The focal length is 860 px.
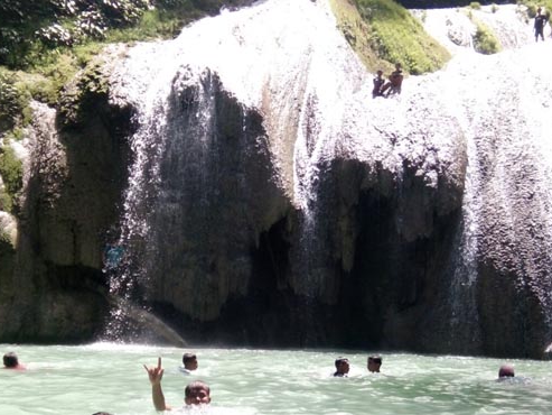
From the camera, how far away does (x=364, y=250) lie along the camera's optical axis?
18913 millimetres

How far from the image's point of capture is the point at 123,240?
18.9 m

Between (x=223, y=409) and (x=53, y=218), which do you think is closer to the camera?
(x=223, y=409)

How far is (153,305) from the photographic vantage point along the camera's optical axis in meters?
18.5

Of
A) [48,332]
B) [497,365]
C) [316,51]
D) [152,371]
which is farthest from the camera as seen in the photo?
[316,51]

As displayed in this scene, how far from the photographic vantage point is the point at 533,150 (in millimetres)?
18886

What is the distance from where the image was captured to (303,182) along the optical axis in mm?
18983

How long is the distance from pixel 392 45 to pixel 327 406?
1752cm

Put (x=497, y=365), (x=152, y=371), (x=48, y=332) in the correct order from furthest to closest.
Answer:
1. (x=48, y=332)
2. (x=497, y=365)
3. (x=152, y=371)

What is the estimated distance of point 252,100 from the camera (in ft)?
62.5

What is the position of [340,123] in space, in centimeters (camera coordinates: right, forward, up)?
(145, 1933, 187)

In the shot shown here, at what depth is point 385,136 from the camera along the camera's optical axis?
18.9m

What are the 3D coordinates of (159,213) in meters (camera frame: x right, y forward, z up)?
(-2.56, 18.94, -0.14)

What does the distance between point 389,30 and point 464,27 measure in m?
6.39

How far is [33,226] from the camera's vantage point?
1872 cm

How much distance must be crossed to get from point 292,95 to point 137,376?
32.5 feet

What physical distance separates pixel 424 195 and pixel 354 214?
1552mm

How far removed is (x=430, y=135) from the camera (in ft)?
62.3

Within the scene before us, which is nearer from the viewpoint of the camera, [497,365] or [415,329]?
[497,365]

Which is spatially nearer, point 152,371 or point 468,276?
point 152,371

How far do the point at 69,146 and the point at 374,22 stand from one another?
10783 millimetres

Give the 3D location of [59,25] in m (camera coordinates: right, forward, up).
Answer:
(-6.01, 23.86, 5.06)

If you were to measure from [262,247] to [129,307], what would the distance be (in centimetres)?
316
